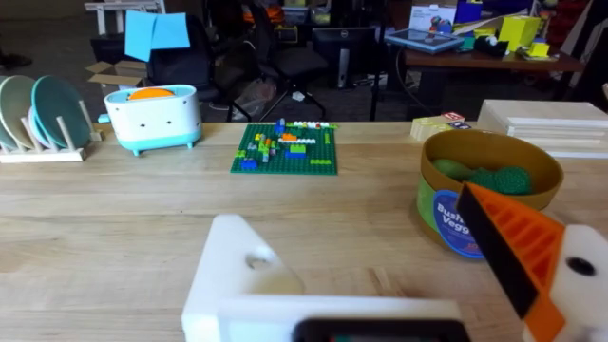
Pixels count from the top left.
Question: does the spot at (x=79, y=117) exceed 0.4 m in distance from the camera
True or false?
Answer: true

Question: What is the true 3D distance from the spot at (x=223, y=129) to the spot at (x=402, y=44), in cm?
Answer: approximately 120.9 cm

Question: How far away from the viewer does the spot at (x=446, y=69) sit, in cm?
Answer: approximately 153.6 cm

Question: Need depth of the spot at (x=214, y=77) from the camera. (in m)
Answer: approximately 2.173 m

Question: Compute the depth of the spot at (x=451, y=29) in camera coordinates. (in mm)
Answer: approximately 1693 mm

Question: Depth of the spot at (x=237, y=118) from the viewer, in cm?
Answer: approximately 271.6 cm

